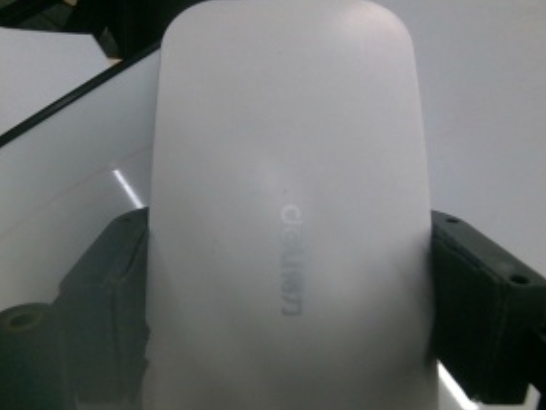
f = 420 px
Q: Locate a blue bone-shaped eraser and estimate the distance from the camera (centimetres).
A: This image doesn't seem to have a blue bone-shaped eraser in it.
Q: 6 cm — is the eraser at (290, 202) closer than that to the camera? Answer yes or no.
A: no
